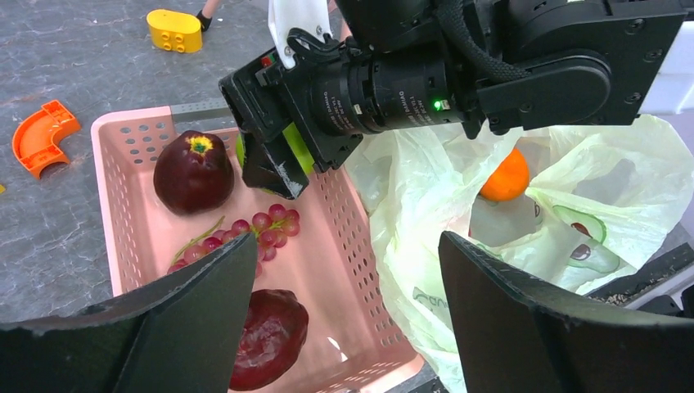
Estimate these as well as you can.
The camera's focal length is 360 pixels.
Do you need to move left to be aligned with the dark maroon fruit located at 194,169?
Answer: Yes
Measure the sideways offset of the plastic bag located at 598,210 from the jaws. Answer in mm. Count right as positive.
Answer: 239
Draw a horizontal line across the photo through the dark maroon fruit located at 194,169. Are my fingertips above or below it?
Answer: Below
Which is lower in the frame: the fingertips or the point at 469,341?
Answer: The point at 469,341
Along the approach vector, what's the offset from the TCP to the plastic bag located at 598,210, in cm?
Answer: 12.4
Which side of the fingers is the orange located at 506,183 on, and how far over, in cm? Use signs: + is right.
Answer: 20.5
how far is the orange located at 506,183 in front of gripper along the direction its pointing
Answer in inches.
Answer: 8.9
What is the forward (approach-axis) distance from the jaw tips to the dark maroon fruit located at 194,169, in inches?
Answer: 5.7
